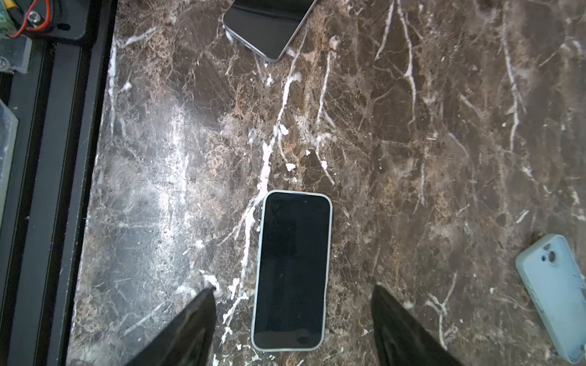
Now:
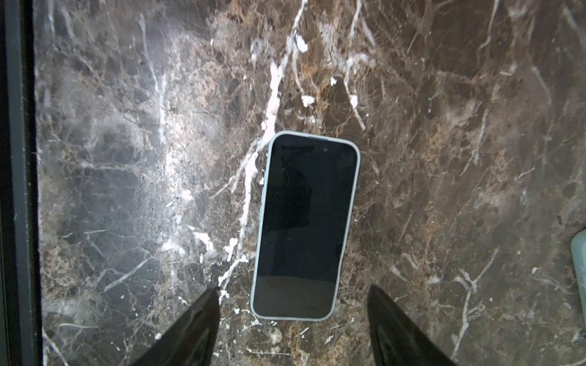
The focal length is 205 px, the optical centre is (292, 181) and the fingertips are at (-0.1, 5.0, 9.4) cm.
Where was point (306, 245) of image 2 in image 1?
[296, 280]
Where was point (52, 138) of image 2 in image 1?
[99, 206]
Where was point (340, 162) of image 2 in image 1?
[317, 210]
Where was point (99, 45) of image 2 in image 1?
[142, 140]
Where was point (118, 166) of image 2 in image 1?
[147, 224]
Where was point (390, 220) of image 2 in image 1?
[363, 254]
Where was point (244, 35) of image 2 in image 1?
[244, 127]
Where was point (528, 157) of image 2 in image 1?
[462, 196]
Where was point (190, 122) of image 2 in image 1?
[204, 188]
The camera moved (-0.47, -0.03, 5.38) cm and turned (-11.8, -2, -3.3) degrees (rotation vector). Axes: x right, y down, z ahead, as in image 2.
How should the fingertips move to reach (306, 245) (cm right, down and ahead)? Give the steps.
Match in image 1: (296, 280)
Lens distortion: small, but non-square pixels can throw off triangulation
Depth ≈ 17.9 cm
Right of the camera ≈ 1.2 cm
Down from the camera ≈ 5.3 cm
From the fingertips = (right, down, depth) − fingertips = (1.2, 5.3, 17.9) − (-0.1, 5.0, 9.4) = (1.3, 0.3, 8.5) cm
Is that point where the fingertips would close? no
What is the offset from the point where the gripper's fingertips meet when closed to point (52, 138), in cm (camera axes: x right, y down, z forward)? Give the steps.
Match in image 1: (99, 206)
Lens distortion: small
Without the rotation = (99, 206) rotated by (11.8, 2, 3.3) degrees = (112, 153)
Parallax in x = 112 − 52 = 60 px
Pixels from centre = 112 − 292 = -180 px
Depth = (focal length × move right − pixels from centre × move ahead) ÷ parallax = (205 × (-0.47) − (-180) × 5.38) ÷ 60 = (-96.35 − (-968.4)) ÷ 60 = 872.05 ÷ 60 = 14.5 cm
Right of the camera ≈ -17.0 cm
Down from the camera ≈ -2.8 cm
From the fingertips = (right, down, depth) − fingertips = (-17.0, -2.8, 14.5) − (-0.1, 5.0, 9.4) = (-16.9, -7.8, 5.1) cm
Is that point where the fingertips would close? no
